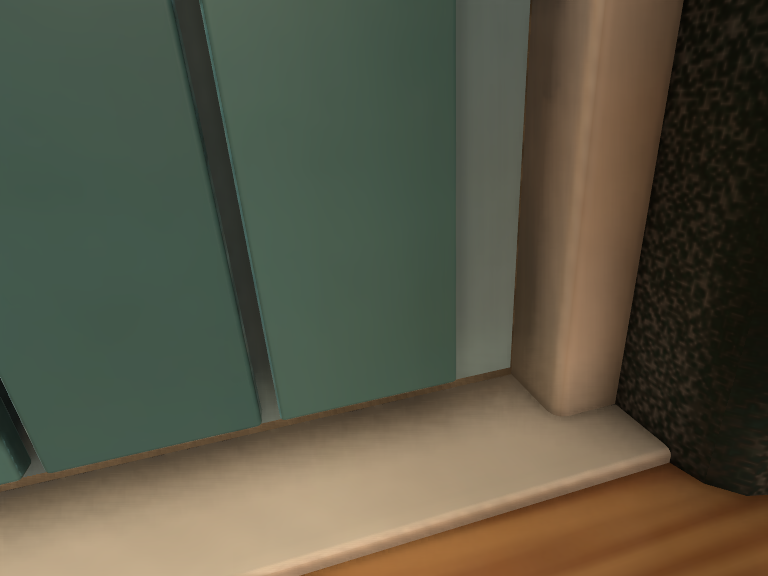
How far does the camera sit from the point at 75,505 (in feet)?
0.904

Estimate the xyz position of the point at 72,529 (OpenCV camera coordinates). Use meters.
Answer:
(-0.180, 0.140, 0.260)

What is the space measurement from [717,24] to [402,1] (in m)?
0.154

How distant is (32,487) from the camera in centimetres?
29.1

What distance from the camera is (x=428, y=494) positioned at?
10.47 inches

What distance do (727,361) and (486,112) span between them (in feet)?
0.622

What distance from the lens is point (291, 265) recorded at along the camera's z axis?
22.5 cm

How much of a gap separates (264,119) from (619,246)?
0.719 feet

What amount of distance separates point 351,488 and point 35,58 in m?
0.259

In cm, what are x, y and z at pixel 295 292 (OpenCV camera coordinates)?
(-4.6, 0.2, 23.1)

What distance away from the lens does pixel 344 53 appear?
0.196 metres

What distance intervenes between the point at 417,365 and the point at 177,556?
165mm

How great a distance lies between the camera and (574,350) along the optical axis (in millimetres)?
299

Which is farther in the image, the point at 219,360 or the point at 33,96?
the point at 219,360

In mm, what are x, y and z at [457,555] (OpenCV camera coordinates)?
(39, 144, 240)

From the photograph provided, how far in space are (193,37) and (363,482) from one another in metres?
0.257

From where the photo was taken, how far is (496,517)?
26.0cm

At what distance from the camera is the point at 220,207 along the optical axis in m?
0.234

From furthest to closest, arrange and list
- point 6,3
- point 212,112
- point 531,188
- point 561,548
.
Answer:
1. point 531,188
2. point 561,548
3. point 212,112
4. point 6,3

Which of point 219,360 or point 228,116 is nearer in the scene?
point 228,116

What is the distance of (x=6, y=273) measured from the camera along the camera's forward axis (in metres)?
0.192

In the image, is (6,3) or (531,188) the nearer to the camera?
(6,3)

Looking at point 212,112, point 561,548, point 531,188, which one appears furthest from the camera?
point 531,188
